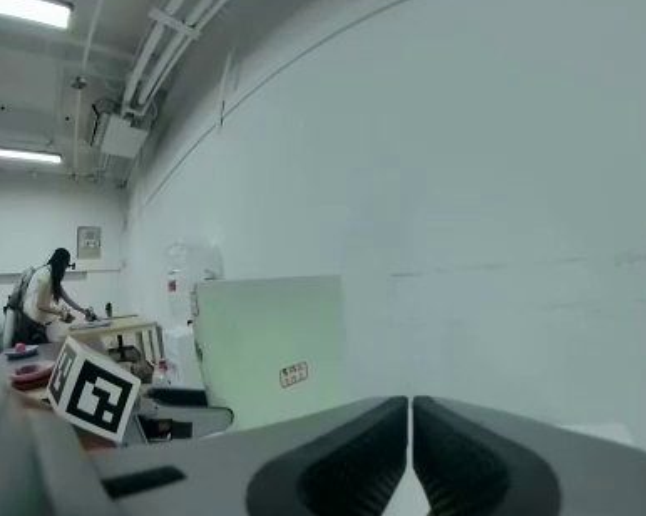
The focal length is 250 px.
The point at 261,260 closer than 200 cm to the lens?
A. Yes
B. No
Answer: A
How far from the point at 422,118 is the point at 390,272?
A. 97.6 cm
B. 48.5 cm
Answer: B
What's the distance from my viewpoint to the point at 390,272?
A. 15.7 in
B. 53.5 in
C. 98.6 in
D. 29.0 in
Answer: D
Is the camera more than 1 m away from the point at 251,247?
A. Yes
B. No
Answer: A
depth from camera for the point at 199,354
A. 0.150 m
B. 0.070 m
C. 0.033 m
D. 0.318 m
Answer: D
